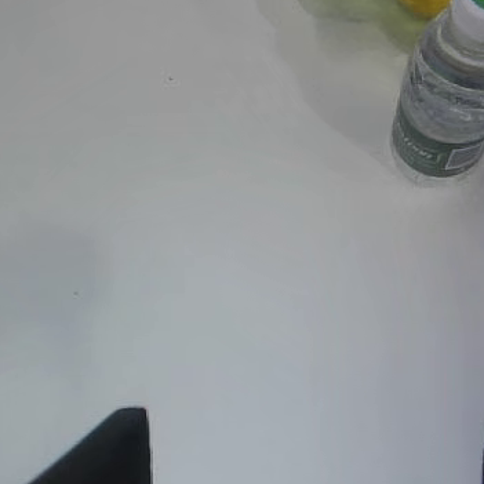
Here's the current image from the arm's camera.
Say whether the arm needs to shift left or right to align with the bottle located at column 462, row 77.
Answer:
right
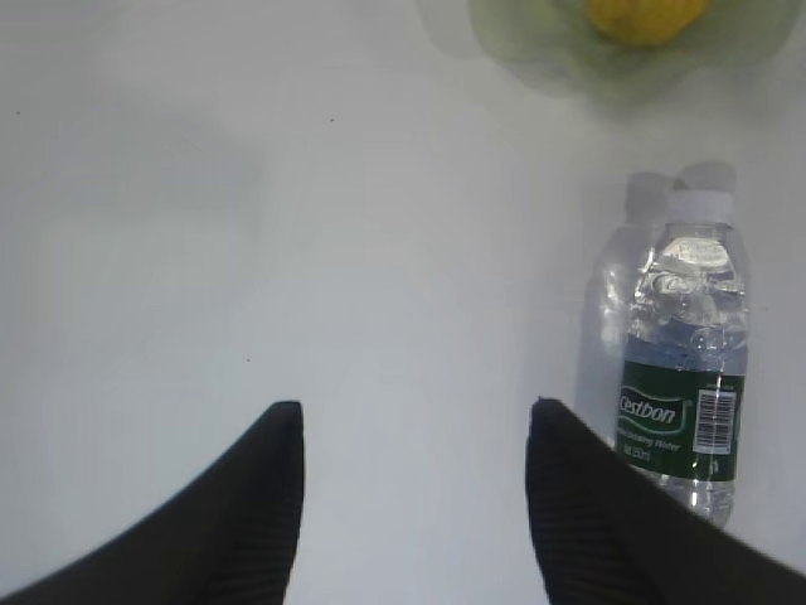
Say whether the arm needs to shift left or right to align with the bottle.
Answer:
right
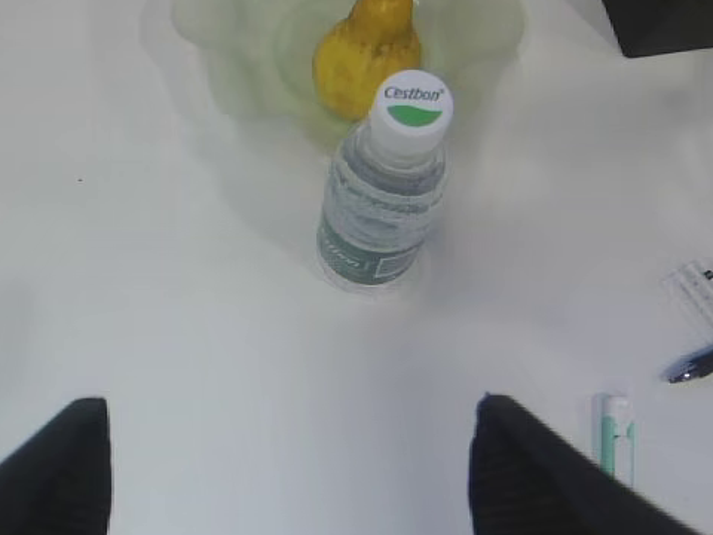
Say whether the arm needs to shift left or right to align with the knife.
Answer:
right
